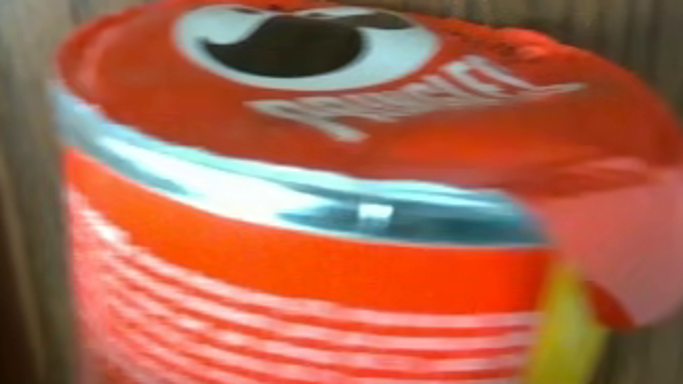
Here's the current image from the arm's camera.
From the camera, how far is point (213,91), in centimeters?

6.8 cm.

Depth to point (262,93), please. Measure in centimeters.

6.9 cm.

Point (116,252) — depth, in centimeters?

6.4 cm.

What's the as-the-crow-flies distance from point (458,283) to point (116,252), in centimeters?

3.2 cm.

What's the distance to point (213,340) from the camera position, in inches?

2.4 in.

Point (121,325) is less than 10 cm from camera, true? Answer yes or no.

Yes.

